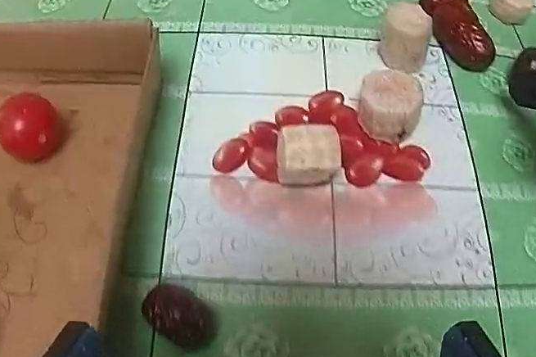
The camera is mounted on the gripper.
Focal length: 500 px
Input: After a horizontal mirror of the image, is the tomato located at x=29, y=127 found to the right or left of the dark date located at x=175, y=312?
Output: right
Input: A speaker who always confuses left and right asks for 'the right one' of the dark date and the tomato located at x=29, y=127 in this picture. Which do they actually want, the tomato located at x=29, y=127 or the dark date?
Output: the tomato
